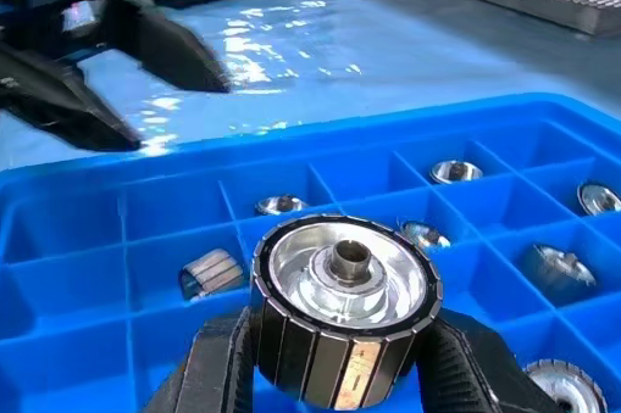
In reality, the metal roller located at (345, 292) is 1.3 in wide.
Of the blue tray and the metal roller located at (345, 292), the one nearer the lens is the metal roller.
